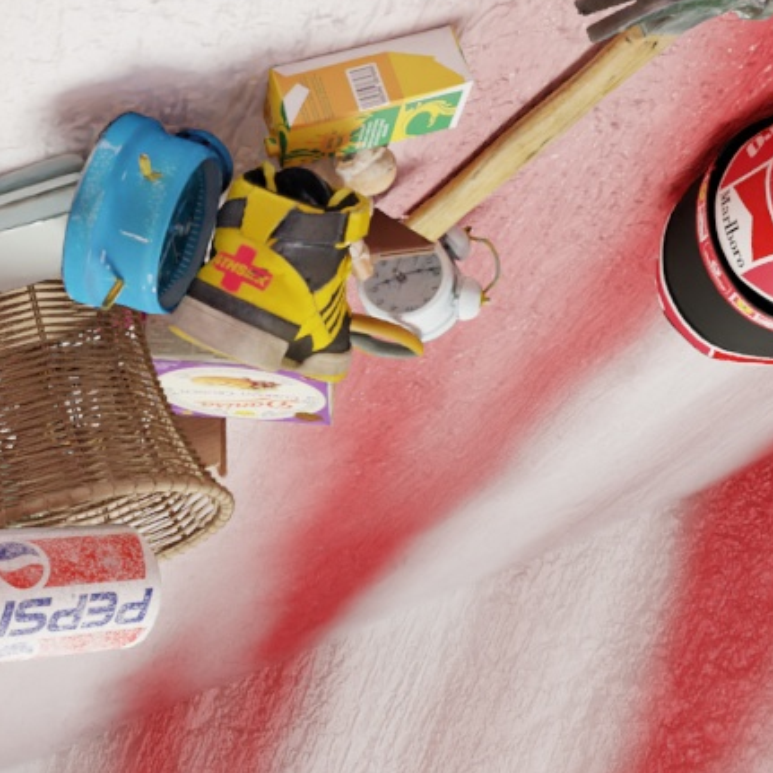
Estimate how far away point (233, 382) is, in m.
1.274
